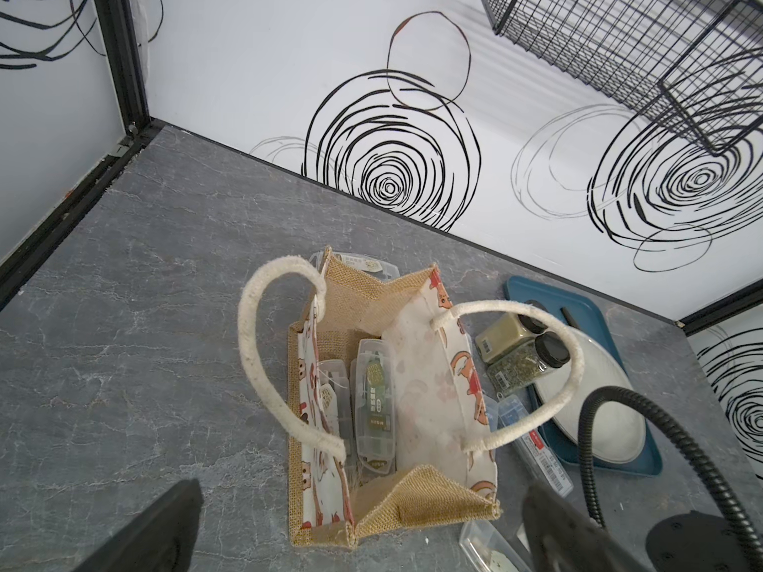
Q: Does the canvas bag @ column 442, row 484 lie closer than 410 mm to the tips of the claw? Yes or no?
A: yes
